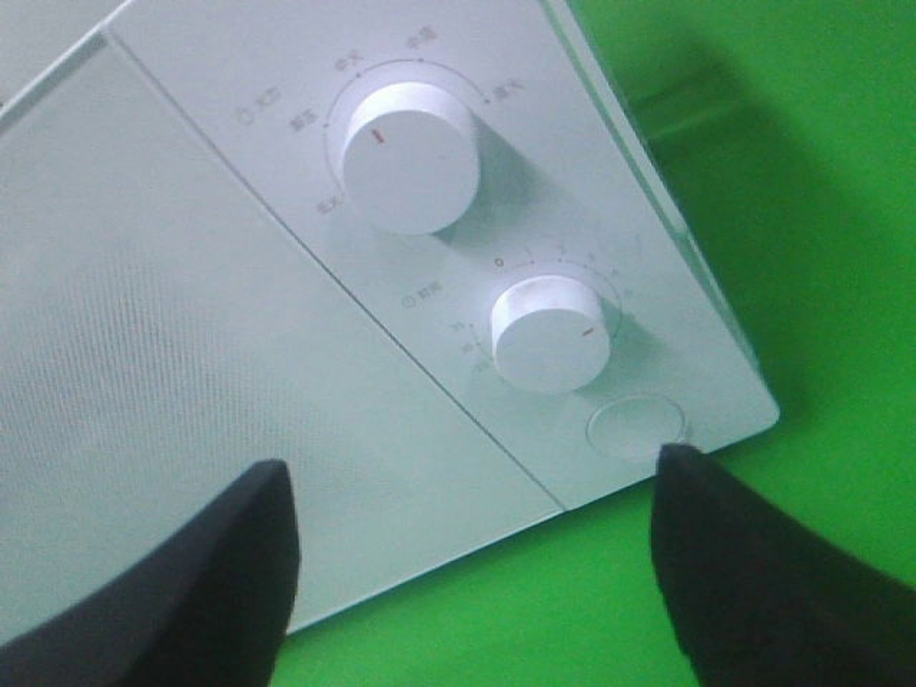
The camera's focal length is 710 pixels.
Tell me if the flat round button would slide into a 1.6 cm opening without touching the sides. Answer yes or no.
No
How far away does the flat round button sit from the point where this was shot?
25.8 cm
